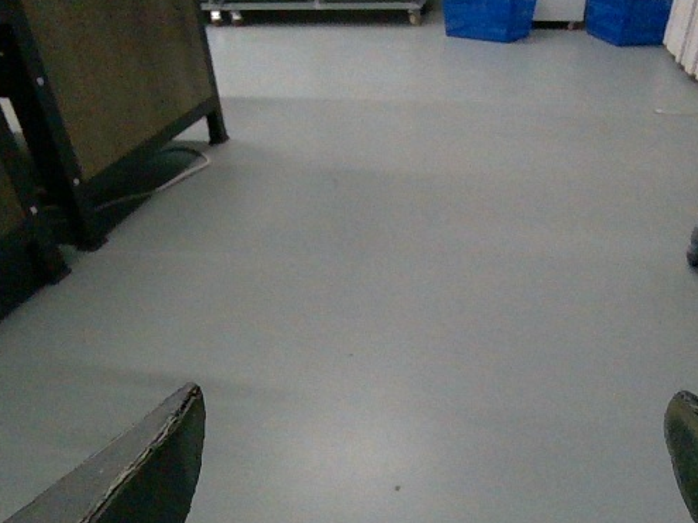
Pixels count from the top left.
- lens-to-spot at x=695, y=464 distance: 3.3 inches
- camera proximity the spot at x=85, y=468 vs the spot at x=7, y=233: The spot at x=85, y=468
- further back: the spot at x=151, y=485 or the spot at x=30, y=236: The spot at x=30, y=236
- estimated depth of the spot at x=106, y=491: 2.8 inches
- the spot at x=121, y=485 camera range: 2.9 inches
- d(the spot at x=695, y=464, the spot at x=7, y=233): 47.0 inches
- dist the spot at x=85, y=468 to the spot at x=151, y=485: 0.4 inches
